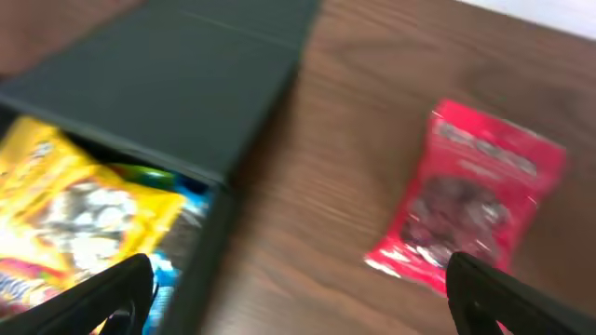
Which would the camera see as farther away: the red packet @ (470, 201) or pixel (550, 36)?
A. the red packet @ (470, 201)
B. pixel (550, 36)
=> B
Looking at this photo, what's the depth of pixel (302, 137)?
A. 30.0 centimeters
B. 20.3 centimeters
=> A
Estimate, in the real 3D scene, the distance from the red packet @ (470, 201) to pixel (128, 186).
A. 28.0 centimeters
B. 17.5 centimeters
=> A
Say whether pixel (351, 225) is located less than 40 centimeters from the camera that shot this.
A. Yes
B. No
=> A
